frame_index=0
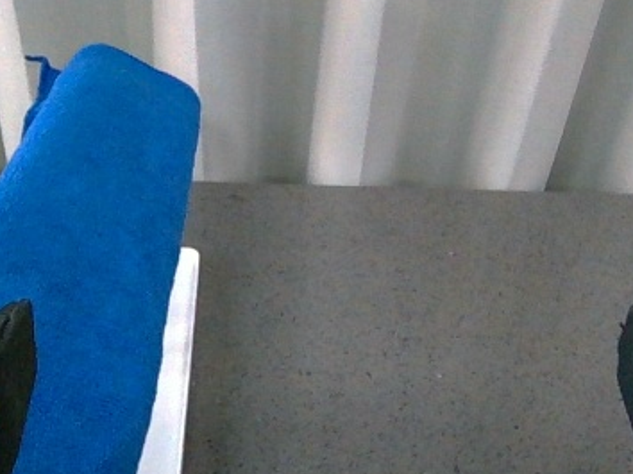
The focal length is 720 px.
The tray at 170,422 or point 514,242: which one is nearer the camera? tray at 170,422
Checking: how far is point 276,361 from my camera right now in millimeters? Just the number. 491
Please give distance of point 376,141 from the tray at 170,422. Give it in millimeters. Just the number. 330
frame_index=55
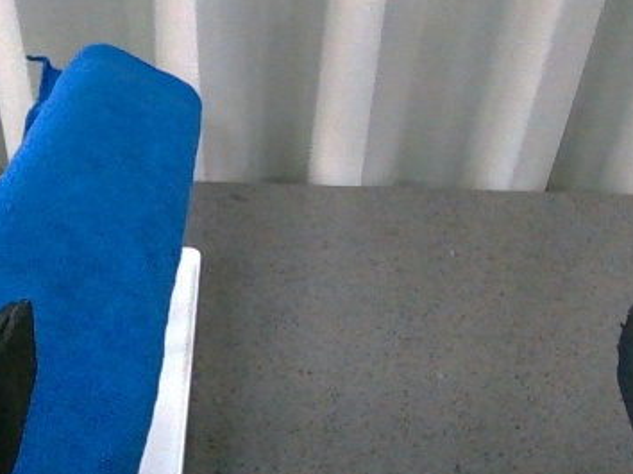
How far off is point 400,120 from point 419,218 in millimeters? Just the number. 91
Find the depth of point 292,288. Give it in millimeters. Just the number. 556
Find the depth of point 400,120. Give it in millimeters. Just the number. 655
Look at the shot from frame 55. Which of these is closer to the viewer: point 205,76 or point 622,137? point 205,76
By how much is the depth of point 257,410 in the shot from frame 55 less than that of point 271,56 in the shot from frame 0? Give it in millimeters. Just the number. 167
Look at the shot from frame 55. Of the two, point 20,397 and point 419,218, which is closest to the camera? point 20,397
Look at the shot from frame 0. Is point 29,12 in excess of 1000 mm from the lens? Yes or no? No
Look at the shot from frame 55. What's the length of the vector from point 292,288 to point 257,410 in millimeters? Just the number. 123
